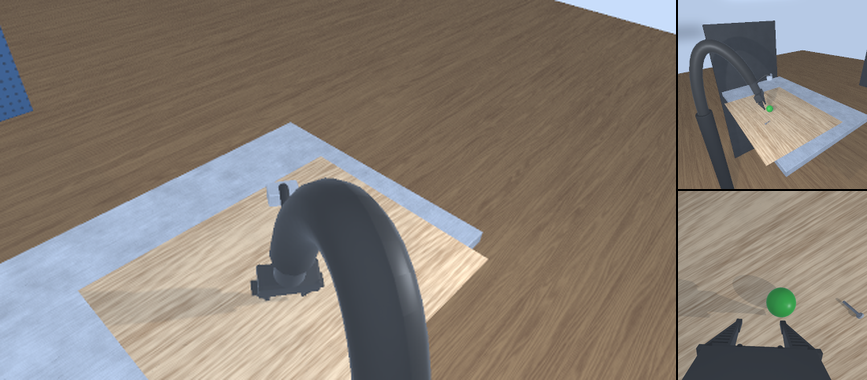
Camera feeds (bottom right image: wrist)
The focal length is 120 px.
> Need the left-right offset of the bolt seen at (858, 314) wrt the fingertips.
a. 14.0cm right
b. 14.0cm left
a. 14.0cm right
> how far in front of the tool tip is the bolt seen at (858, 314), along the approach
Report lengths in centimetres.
1.3cm.
